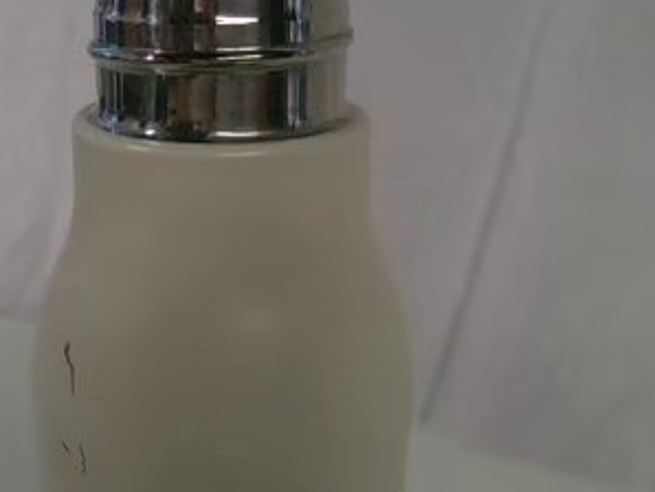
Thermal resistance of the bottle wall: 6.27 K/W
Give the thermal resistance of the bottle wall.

6.27 K/W

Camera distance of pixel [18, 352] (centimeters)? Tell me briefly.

Somewhere near 48.1 centimetres.

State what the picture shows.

The picture shows a close view of a pale bottle with a shiny silver cap in front of a whitish backdrop.

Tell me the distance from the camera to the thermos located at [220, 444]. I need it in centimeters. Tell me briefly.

Close to 12.6 centimetres.

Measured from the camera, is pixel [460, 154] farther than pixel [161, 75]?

Yep

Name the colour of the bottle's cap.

The cap is shiny silver.

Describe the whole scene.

A smooth, pale bottle with a reflective metallic top fills the left and middle of the view, with its top and base cut off by the frame. A few thin dark marks are visible low on its left side. Behind it is a plain, light backdrop with a faint diagonal crease on the right.

